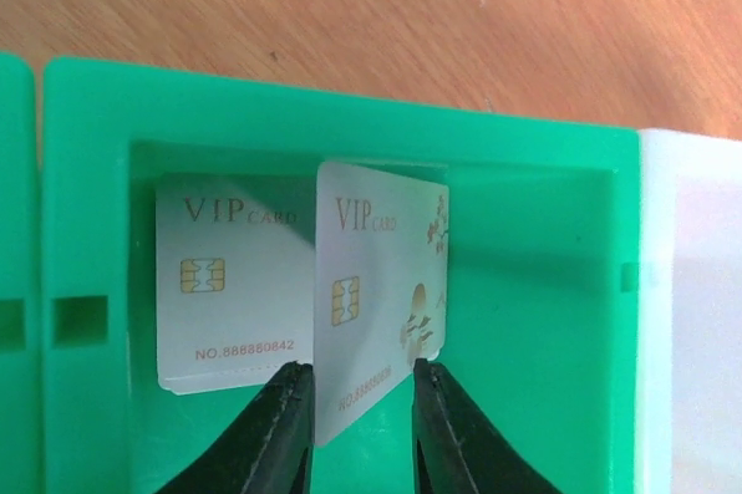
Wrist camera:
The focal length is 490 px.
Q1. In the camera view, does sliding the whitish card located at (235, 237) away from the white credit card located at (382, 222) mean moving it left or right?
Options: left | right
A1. left

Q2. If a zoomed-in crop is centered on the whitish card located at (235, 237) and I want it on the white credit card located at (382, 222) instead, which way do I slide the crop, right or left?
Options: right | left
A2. right

